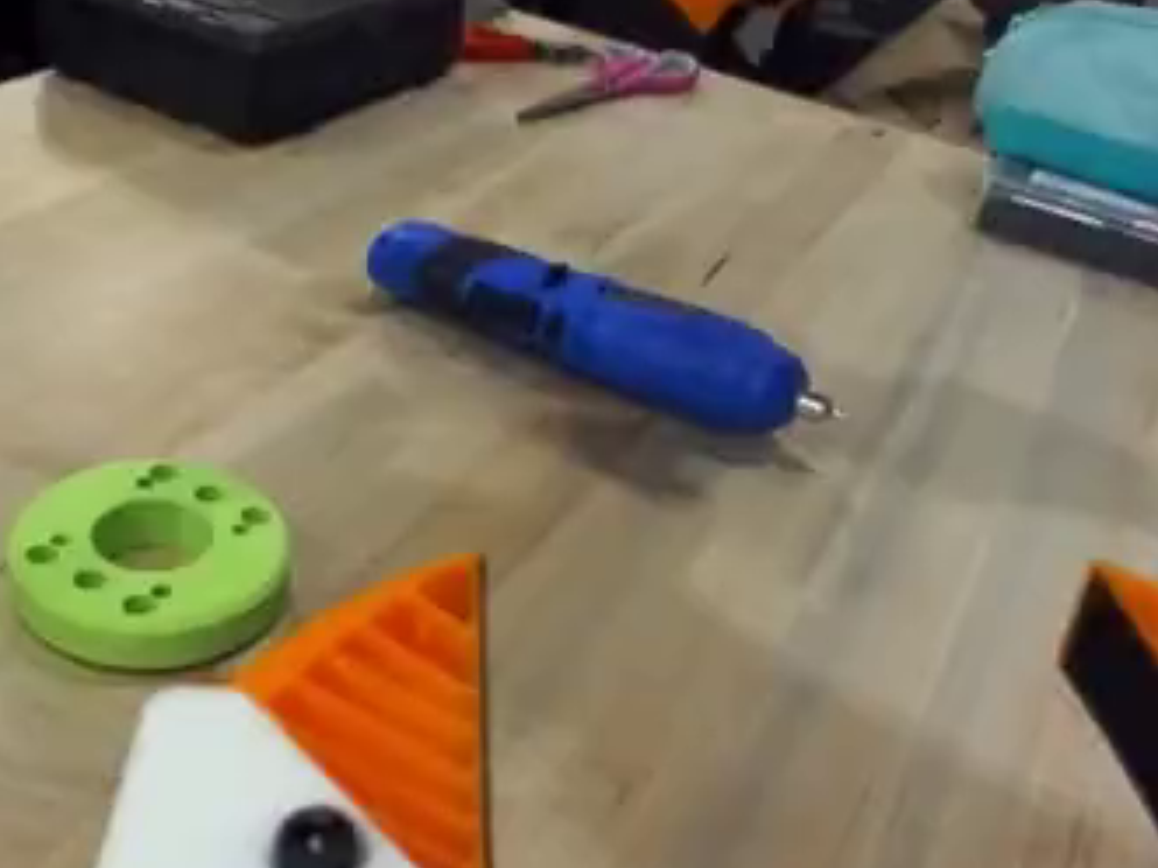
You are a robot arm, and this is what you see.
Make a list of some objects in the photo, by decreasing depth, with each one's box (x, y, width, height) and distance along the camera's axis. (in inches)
- red pliers: [462, 24, 136, 39], 35.3 in
- pink scissors: [518, 49, 182, 73], 35.1 in
- blue electric screwdriver: [367, 220, 473, 214], 20.6 in
- green plastic ring: [7, 458, 283, 214], 16.5 in

